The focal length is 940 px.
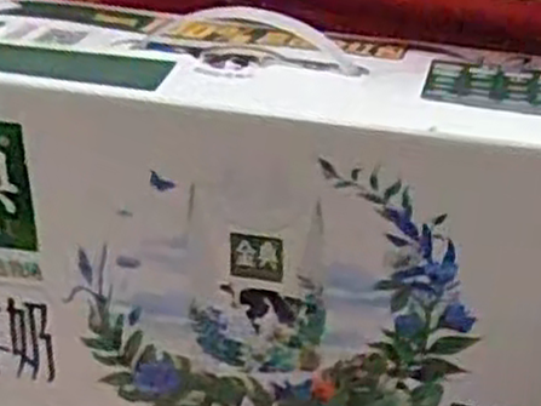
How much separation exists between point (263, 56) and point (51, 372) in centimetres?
19.0

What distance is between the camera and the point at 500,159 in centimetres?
36.9

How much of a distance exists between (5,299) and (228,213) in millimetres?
129

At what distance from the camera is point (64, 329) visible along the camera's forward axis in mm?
476

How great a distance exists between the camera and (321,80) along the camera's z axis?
0.41 m

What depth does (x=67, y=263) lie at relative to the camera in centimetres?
45.7

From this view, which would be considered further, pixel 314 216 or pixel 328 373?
pixel 328 373

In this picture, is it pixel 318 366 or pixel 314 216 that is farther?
pixel 318 366

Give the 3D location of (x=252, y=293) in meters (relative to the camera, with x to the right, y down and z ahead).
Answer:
(-0.008, 0.041, 0.438)

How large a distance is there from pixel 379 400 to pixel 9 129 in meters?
0.21

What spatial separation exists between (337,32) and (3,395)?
249 millimetres

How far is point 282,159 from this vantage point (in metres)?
0.40

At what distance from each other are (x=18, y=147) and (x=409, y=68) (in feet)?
0.58

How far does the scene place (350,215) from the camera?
403mm

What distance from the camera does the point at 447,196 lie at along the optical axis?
0.39 meters

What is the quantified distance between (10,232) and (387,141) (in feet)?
0.61

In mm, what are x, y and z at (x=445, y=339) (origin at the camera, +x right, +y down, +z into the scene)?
(80, 62, 425)

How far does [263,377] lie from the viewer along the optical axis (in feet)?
1.51

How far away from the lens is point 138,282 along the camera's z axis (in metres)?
0.45

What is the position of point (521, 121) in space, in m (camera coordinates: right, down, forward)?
(0.104, -0.034, 0.379)
